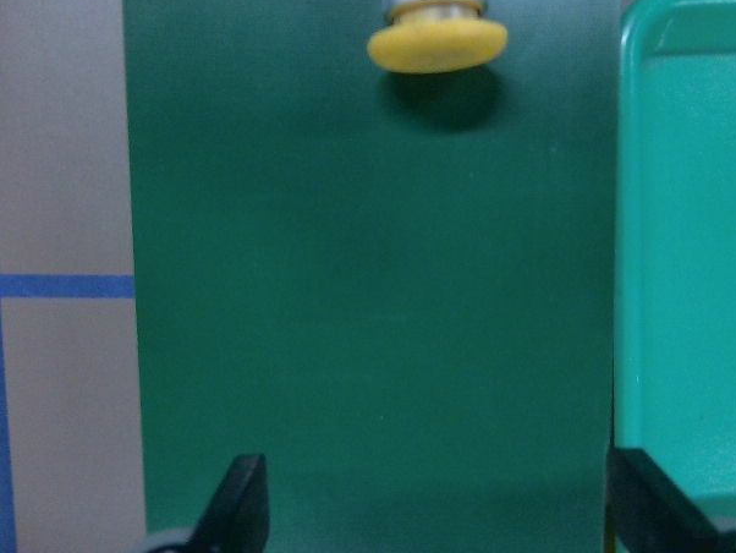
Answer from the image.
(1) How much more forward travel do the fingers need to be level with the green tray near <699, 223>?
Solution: 0.097 meters
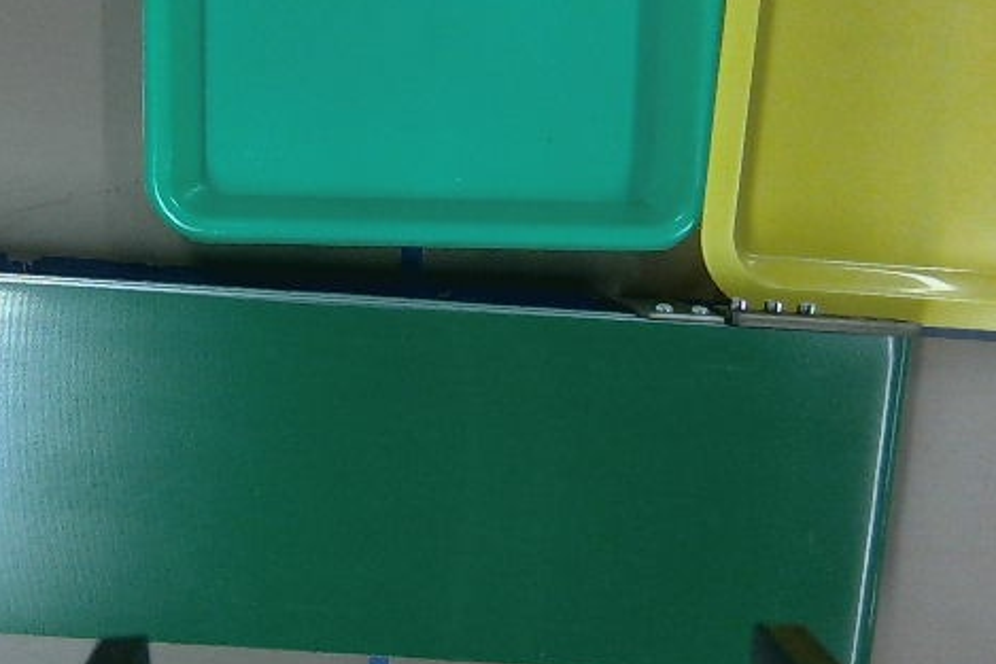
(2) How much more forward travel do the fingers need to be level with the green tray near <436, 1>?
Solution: 0.310 meters
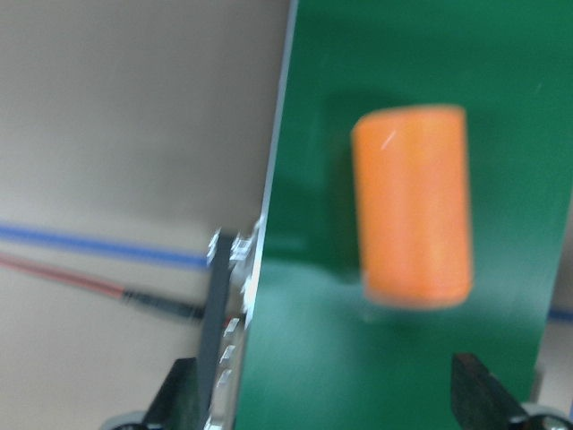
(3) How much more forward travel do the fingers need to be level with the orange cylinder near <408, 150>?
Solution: 0.021 meters
